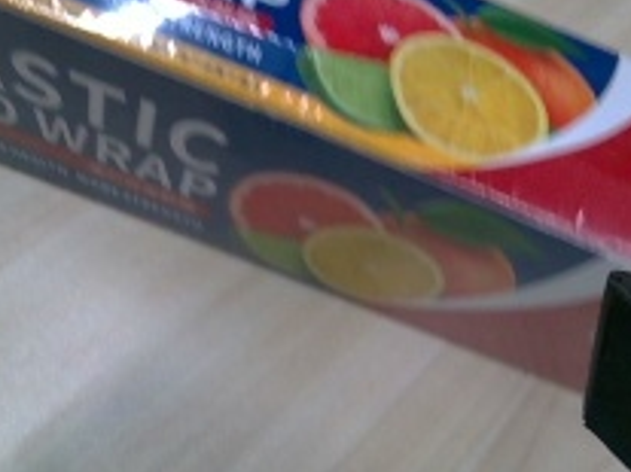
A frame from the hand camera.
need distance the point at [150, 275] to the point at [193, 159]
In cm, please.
3.3 centimeters
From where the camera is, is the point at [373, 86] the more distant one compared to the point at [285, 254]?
no
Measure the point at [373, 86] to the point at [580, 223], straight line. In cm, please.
4.4 centimeters
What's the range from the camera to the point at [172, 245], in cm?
15.6 centimeters
